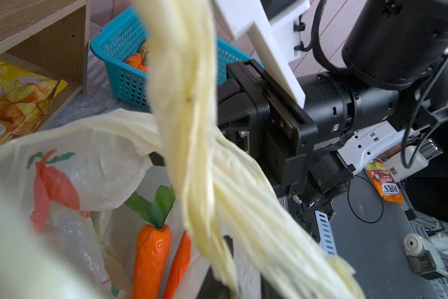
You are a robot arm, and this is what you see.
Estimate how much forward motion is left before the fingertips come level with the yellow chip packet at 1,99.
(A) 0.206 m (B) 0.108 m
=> A
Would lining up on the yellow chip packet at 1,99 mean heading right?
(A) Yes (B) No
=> B
